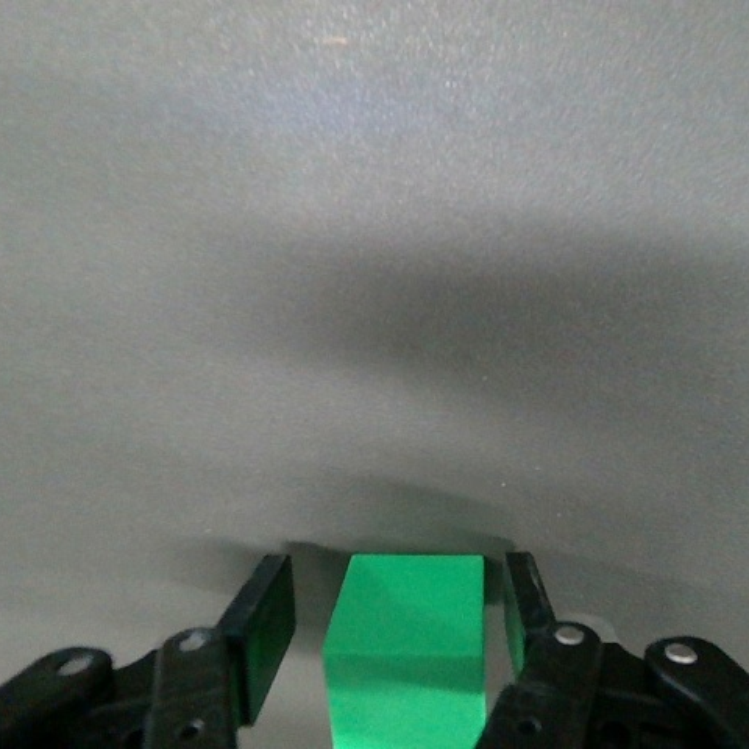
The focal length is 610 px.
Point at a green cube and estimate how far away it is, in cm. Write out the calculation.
Location: (404, 646)
Endpoints: (322, 651), (484, 651)
Size in the image = 484 - 322 = 162 px
Actual size ≈ 3.4 cm
Depth = focal length × actual size / size in the image = 610 × 3.4 / 162 = 12.8 cm
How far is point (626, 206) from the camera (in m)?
0.124
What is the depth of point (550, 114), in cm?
11.9
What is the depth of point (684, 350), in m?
0.133
